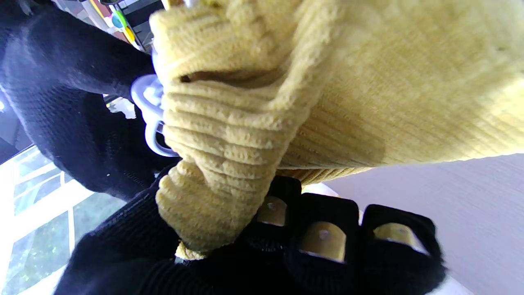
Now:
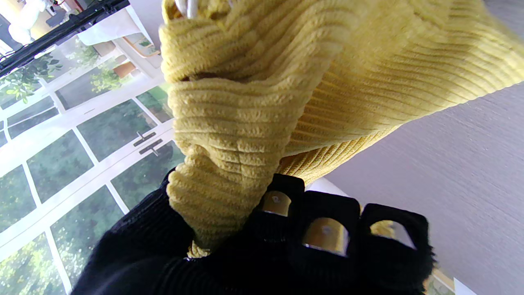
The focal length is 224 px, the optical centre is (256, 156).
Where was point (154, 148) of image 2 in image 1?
hidden
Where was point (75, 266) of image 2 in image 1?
out of view
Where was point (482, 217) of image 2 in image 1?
out of view
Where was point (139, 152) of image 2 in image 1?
hidden
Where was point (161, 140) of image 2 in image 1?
hidden
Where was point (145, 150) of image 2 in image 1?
hidden
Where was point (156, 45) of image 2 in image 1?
hidden
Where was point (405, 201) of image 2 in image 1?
out of view
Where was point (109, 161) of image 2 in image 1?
hidden
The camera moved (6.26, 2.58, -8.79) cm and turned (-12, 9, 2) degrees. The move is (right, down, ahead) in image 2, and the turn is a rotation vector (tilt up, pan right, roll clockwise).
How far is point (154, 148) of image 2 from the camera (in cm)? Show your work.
In image 1: hidden, so can't triangulate
Depth by eye ≈ 63.7 cm
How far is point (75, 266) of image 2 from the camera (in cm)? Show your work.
In image 1: out of view, so can't triangulate
Depth by eye ≈ 49.3 cm
